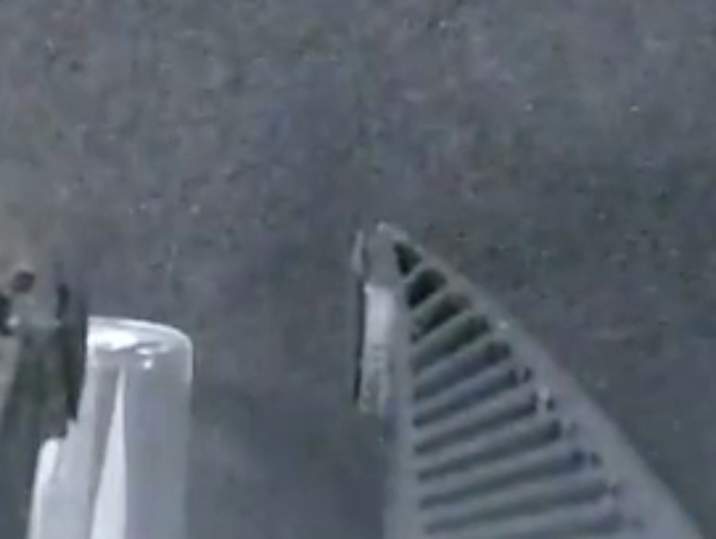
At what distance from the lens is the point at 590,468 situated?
4.01 inches

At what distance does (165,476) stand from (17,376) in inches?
2.12

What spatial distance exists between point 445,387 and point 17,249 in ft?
0.256

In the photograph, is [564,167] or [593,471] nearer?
[593,471]

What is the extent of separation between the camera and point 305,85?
170mm

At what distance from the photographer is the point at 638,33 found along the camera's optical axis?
173mm

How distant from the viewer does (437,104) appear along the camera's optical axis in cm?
17.0

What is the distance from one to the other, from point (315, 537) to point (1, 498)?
0.068m

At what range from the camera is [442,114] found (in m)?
0.170

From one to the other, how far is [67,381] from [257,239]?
48 millimetres

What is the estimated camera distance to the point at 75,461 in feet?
0.469

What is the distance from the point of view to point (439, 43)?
0.562 ft

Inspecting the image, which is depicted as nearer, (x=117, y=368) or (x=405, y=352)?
(x=405, y=352)

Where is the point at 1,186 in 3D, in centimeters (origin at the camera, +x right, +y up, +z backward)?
(-5.0, 1.1, -16.6)

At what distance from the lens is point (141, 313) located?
0.165m

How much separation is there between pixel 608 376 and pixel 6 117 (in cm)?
9.0

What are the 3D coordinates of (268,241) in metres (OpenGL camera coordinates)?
(-0.012, 0.004, -0.167)

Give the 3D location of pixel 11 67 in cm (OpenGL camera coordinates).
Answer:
(-5.0, 2.9, -16.8)

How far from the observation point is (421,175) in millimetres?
169

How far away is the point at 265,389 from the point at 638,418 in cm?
4.9
